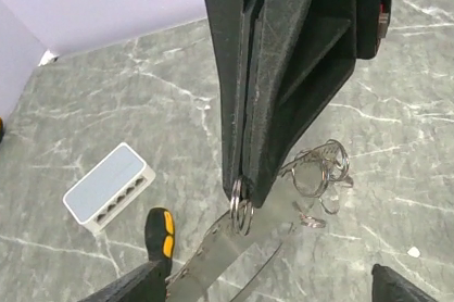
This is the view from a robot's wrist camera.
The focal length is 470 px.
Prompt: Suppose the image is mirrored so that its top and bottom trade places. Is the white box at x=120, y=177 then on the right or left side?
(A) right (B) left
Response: B

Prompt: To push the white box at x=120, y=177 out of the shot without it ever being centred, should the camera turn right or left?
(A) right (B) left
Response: A

